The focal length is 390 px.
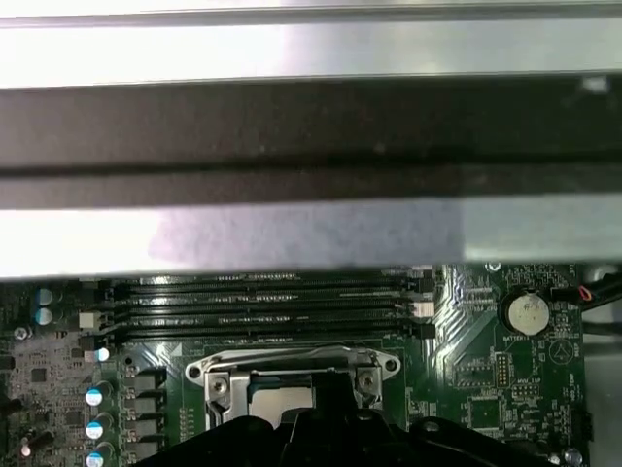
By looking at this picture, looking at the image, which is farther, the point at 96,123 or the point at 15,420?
the point at 15,420

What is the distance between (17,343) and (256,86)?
0.21 metres

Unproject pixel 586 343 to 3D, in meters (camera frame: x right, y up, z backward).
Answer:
(0.148, -0.057, -0.203)

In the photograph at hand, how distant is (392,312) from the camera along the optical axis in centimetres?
18.3

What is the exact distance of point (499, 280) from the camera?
0.19 metres

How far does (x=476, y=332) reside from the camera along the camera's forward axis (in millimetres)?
187

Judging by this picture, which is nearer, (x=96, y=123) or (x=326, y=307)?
(x=96, y=123)

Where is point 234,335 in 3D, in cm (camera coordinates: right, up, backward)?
(-3.5, -4.6, -18.3)

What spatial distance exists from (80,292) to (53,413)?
0.193ft

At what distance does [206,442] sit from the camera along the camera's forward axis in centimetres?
9.7

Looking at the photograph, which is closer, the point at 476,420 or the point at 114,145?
the point at 114,145

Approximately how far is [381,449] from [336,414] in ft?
0.09

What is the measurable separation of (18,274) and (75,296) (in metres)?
0.17

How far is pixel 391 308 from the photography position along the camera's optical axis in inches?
7.19

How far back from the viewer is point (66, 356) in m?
0.18

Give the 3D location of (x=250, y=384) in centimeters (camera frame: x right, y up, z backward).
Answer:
(-2.7, -6.8, -17.9)

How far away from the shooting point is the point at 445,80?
0.122 feet

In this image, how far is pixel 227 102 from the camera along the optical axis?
0.04 meters

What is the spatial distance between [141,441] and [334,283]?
116 millimetres

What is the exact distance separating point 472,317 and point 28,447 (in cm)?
21.2

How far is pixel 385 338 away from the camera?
18.6cm
